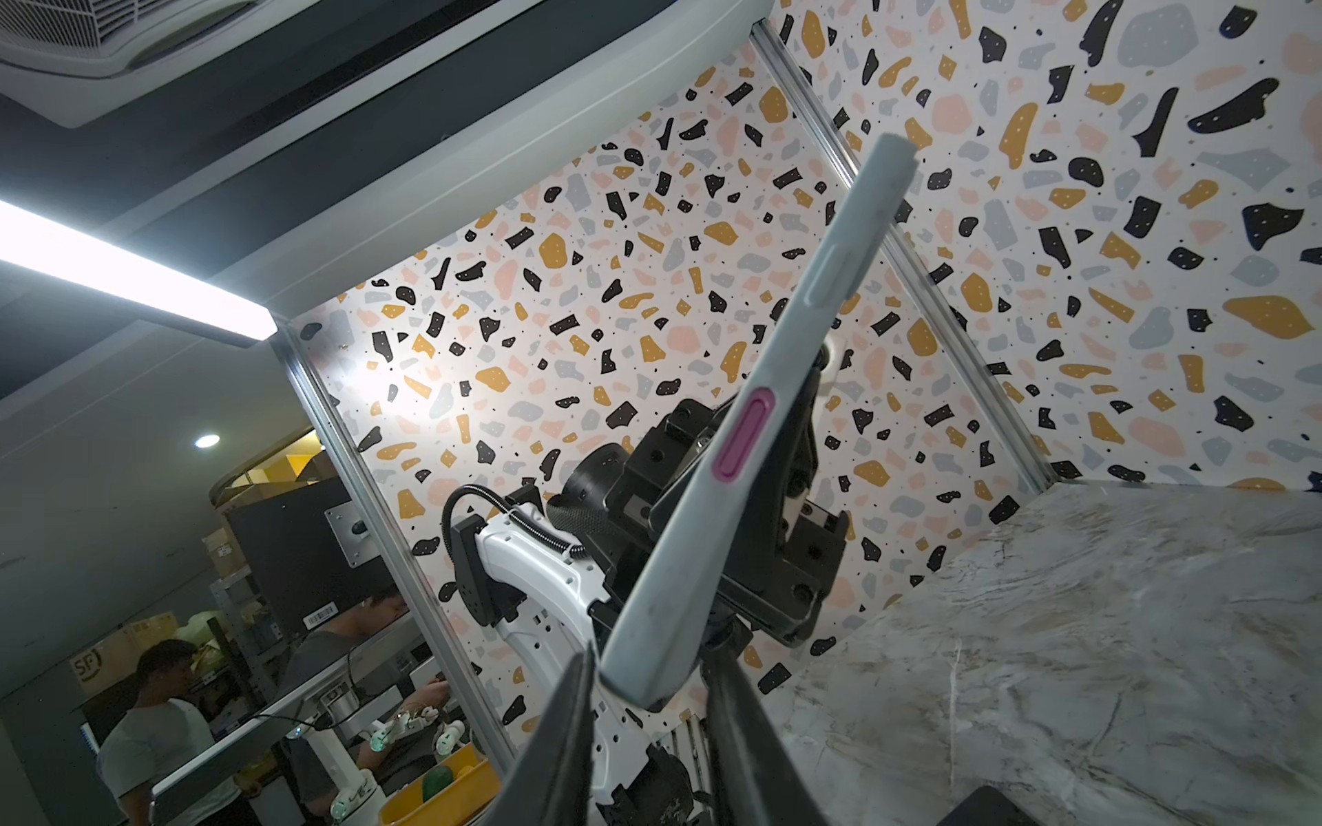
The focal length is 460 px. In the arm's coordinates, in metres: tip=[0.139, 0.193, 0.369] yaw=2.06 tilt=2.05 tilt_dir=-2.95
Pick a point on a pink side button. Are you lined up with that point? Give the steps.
Pink side button: at (727, 466)
Spot straight below the gripper: below the image
Error right in the image ~ 0.033 m
Error up in the image ~ -0.008 m, after correcting for the viewing angle (in raw pixels, the point is above the landing spot)
Image right, in the arm's axes = (cos(yaw), sin(yaw)) = (cos(2.06), sin(2.06)) = (-0.470, 0.883)
Image up, in the arm's axes = (-sin(yaw), cos(yaw)) = (-0.883, -0.470)
Move = error right * image right + error up * image up = 0.033 * (-0.470, 0.883) + (-0.008) * (-0.883, -0.470) = (-0.008, 0.033) m
New position = tip + move = (0.139, 0.193) + (-0.008, 0.033) = (0.131, 0.226) m
Distance to move = sqrt((-0.008)**2 + 0.033**2) = 0.034 m
Lined up (within 0.02 m)? 0.034 >= 0.02, so no
